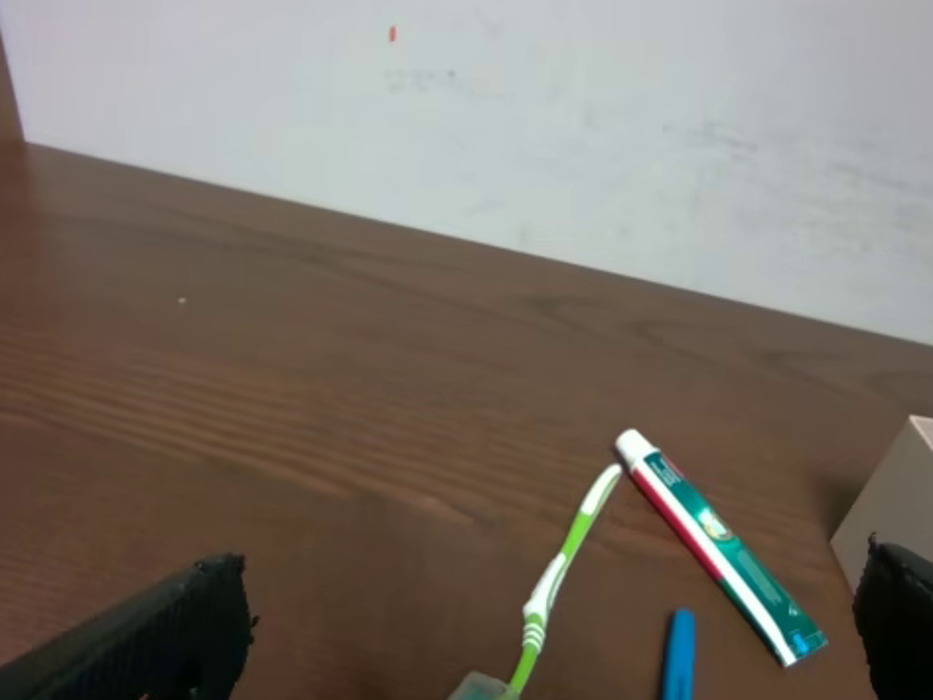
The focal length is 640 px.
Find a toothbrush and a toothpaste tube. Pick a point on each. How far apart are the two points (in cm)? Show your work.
Toothbrush: pixel (539, 608), depth ≈ 27.7 cm
Toothpaste tube: pixel (793, 637), depth ≈ 28.9 cm
Difference in the image plane ≈ 11.7 cm
Depth difference = 28.9 - 27.7 = 1.2 cm
Distance = sqrt(difference in the image plane^2 + depth difference^2) = sqrt(11.7^2 + 1.2^2) = 11.8 cm
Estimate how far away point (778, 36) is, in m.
0.508
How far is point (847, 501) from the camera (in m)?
0.394
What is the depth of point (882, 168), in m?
0.548
